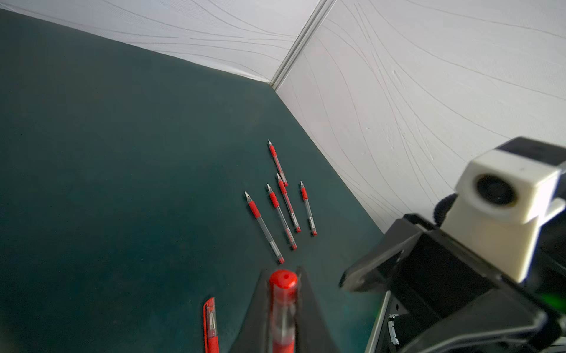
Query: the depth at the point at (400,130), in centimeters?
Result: 58.5 cm
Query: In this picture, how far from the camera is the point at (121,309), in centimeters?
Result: 19.0 cm
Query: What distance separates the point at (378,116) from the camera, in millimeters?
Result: 618 mm
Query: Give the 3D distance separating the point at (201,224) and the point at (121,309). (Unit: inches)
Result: 4.6 in
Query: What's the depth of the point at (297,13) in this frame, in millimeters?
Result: 648 mm
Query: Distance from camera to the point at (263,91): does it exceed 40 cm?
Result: yes
